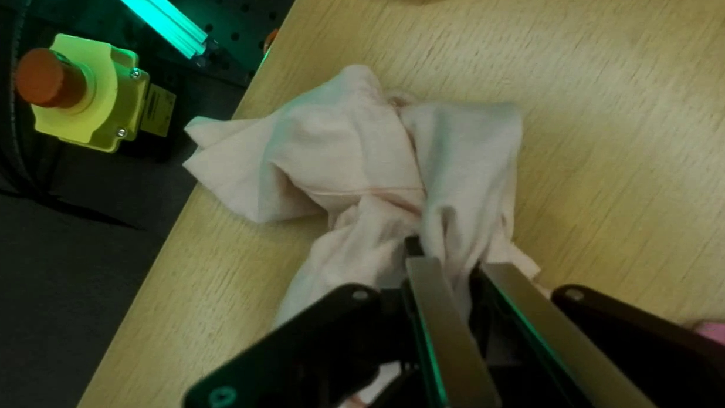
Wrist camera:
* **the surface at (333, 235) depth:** 0.169 meters
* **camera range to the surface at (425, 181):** 0.161 meters
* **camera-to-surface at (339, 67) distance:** 0.240 meters
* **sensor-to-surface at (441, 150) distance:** 0.157 meters
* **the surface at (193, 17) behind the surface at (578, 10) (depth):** 0.113 meters
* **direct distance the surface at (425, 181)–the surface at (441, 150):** 0.013 meters
